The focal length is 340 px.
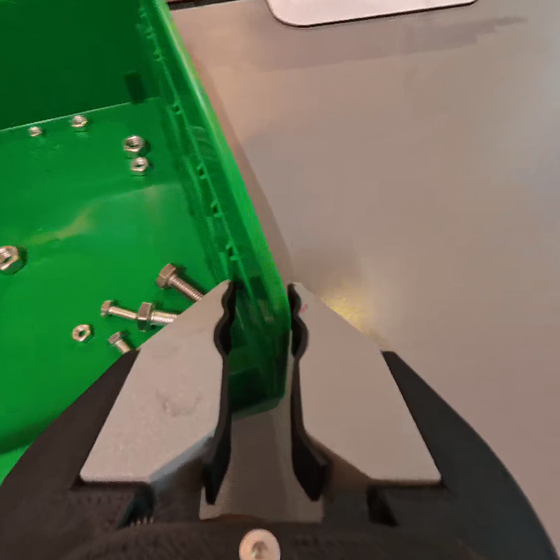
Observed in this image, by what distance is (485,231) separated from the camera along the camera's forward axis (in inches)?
9.83

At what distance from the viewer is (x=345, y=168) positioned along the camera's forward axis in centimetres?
27.5

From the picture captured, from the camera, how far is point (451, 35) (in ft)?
1.209

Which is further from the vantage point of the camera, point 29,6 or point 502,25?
point 502,25

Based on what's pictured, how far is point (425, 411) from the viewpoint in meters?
0.076

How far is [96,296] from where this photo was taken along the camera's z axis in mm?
207

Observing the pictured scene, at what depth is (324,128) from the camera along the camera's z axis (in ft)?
0.973

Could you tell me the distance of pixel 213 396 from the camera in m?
0.077

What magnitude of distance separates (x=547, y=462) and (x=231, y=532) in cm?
20.2

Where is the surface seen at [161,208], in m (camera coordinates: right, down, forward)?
(-0.084, -0.049, 0.244)

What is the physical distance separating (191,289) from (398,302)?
0.130 m

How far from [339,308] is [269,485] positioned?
0.109 m

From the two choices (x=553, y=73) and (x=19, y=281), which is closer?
(x=19, y=281)

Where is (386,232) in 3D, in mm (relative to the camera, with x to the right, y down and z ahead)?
(73, -31, 246)

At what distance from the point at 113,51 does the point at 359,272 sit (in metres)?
0.247

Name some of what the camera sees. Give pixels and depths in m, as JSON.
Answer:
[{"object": "short bolt", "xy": [119, 341], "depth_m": 0.184}, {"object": "green bin", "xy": [43, 57], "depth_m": 0.255}, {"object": "grey counter", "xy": [427, 183], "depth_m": 0.270}]

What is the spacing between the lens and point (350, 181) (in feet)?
0.880

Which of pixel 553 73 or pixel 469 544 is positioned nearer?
pixel 469 544
